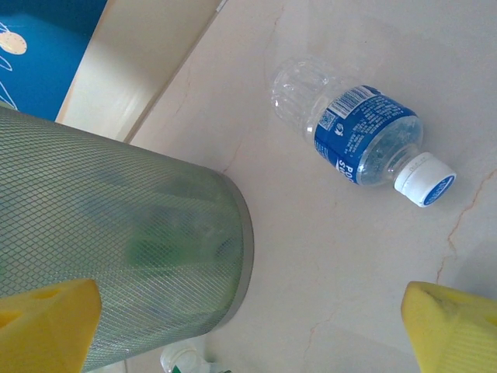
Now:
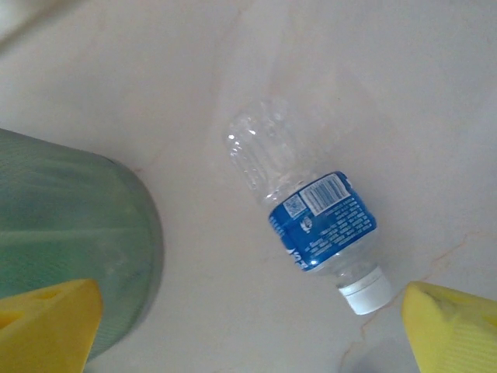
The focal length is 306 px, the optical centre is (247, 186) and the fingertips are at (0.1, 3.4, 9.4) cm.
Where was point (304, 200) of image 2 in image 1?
[332, 111]
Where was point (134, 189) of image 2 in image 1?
[223, 183]
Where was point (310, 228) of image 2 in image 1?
[342, 131]
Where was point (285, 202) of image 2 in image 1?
[319, 121]
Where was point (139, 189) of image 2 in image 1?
[227, 183]
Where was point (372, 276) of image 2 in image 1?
[420, 158]
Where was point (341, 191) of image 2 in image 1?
[366, 94]
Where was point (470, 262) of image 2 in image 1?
out of view
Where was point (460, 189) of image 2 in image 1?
out of view
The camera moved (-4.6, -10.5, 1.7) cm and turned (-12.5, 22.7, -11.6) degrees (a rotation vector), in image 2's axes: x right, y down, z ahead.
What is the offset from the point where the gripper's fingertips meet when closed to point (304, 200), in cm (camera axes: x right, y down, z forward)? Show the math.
Same point in image 1: (332, 111)
Lens distortion: small
Corrected for the turn = (332, 111) rotated by (12.5, -22.7, 11.6) degrees = (231, 47)
Disparity in y = 47 - 200 = -153 px
Pixels from centre = 47 - 186 = -139 px
Depth = (focal length * move down - pixels from centre * move ahead) / disparity = (306 * (-10.5) - (-139) * 1.7) / (-153) = (-3213 - (-236.3)) / (-153) = -2976.7 / (-153) = 19.5 cm
Right of the camera = (x - centre x) * depth / focal length = (304 - 247) * 19.5 / 306 = 3.6 cm
Down from the camera = (y - centre y) * depth / focal length = (200 - 186) * 19.5 / 306 = 0.9 cm
From the fingertips = (right, down, depth) - fingertips = (3.6, 0.9, 19.5) - (0.1, 3.4, 9.4) = (3.5, -2.5, 10.1) cm
Between the fingers? no
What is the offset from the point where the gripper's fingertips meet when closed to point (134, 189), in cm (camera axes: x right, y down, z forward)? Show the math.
Same point in image 1: (223, 183)
Lens distortion: small
Corrected for the turn = (223, 183) rotated by (12.5, -22.7, 11.6) degrees = (96, 91)
Disparity in y = 91 - 189 = -98 px
Pixels from centre = 91 - 186 = -95 px
Depth = (focal length * move down - pixels from centre * move ahead) / disparity = (306 * (-10.5) - (-95) * 1.7) / (-98) = (-3213 - (-161.5)) / (-98) = -3051.5 / (-98) = 31.1 cm
Right of the camera = (x - centre x) * depth / focal length = (134 - 247) * 31.1 / 306 = -11.5 cm
Down from the camera = (y - centre y) * depth / focal length = (189 - 186) * 31.1 / 306 = 0.3 cm
From the fingertips = (right, down, depth) - fingertips = (-11.5, 0.3, 31.1) - (0.1, 3.4, 9.4) = (-11.6, -3.1, 21.7) cm
Between the fingers? no
